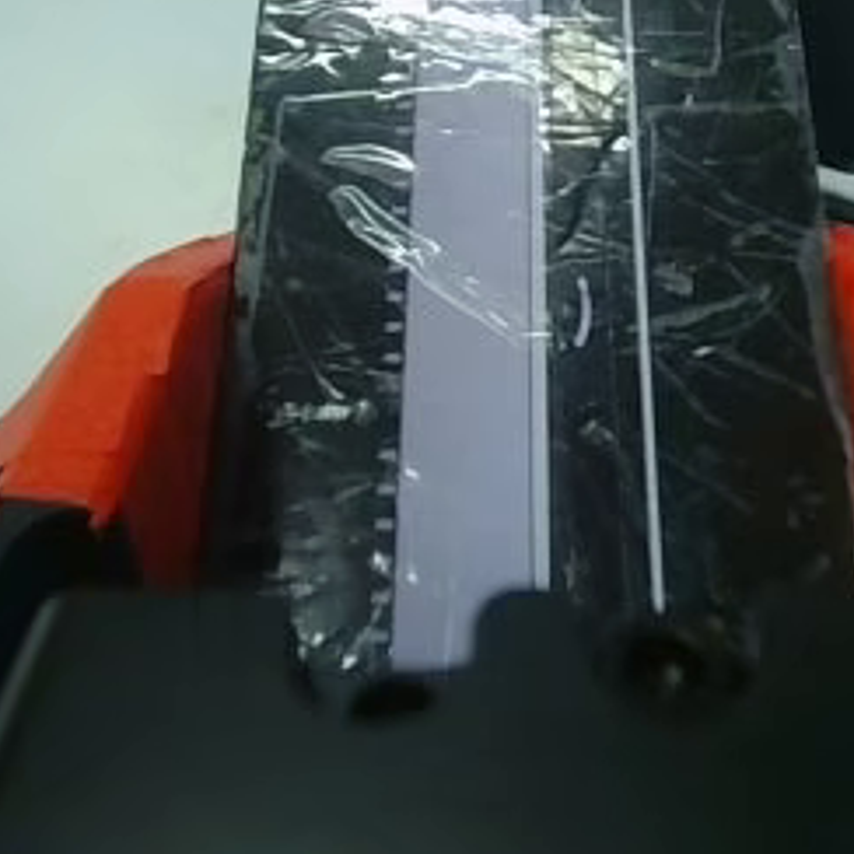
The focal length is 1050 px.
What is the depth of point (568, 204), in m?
0.11
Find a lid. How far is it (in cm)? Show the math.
Position in the image: (526, 232)
Edge pixels: (238, 282), (819, 217)
Apparent size = √((819 - 238)² + (282 - 217)²) = 585 px
Physical size ≈ 6.2 cm
Distance = focal length · physical size / apparent size = 1050 · 6.2 / 585 = 11.1 cm
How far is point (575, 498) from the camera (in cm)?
9.9
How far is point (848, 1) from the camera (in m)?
0.17
